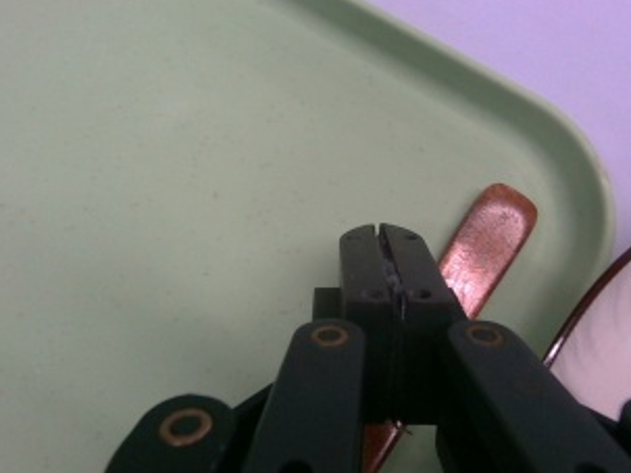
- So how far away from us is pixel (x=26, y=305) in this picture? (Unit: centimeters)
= 12.4
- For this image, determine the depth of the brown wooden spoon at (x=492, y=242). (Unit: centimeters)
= 11.4
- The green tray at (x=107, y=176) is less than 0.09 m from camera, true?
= no
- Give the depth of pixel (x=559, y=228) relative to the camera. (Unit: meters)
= 0.118
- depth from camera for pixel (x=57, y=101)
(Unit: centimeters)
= 13.8
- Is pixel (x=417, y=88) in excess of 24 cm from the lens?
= no
